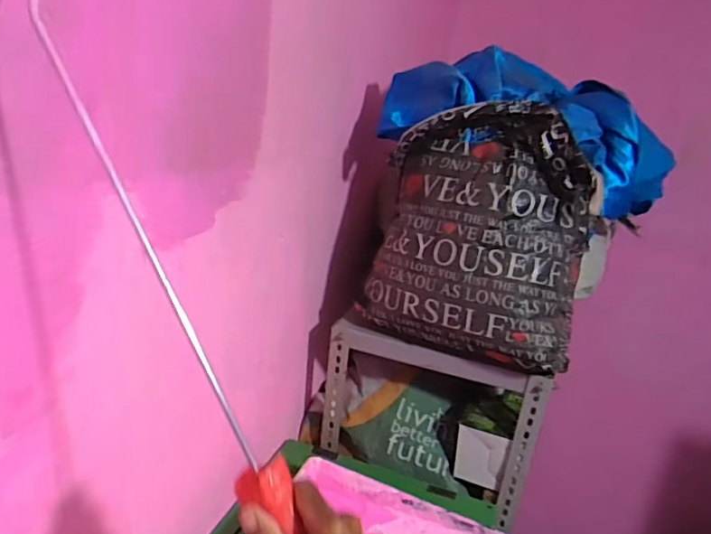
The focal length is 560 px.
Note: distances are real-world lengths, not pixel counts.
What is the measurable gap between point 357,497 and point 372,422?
0.645ft

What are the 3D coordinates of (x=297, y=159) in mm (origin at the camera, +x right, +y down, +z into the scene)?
(-94, -174, 909)

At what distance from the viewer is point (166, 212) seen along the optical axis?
24.73 inches

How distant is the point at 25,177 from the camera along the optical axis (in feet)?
1.473

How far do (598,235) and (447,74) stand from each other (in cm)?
51.8

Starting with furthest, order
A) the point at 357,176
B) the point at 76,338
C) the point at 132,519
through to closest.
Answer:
the point at 357,176, the point at 132,519, the point at 76,338

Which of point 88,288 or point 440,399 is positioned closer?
point 88,288

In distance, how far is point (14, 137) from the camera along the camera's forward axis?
433 millimetres

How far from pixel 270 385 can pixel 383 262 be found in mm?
299

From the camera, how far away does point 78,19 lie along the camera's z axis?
46.2 centimetres

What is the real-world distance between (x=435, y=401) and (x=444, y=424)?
0.048 meters

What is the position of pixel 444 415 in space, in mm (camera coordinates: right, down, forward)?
(181, 300, 1130)

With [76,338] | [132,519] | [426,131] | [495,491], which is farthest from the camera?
[495,491]

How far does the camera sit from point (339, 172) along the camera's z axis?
1105 millimetres

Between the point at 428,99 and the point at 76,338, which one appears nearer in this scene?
the point at 76,338

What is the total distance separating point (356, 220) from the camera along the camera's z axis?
1244mm

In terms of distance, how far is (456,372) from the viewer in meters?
0.994

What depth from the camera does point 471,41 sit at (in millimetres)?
1700

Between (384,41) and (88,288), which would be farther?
(384,41)

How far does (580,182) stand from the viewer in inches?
33.34

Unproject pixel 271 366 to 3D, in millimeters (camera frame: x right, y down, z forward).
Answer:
(-149, 176, 985)

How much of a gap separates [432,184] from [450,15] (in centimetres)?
97.8

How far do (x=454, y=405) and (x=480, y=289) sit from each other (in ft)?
1.133
